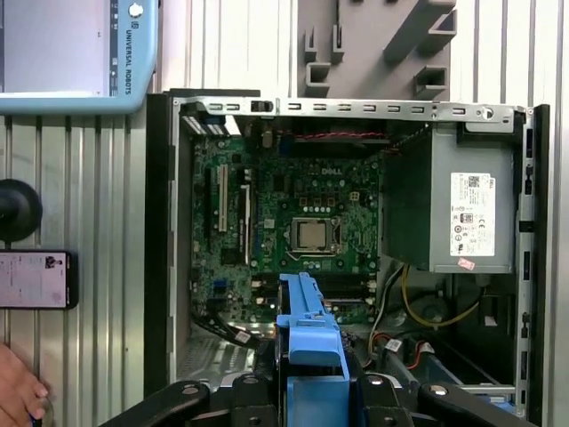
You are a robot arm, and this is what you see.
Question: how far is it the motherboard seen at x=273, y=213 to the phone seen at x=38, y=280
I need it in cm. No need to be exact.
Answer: 32

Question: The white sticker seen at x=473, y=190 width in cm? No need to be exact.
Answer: 4

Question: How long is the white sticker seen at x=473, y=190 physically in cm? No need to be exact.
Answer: 8

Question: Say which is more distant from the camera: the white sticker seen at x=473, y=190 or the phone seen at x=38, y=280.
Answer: phone

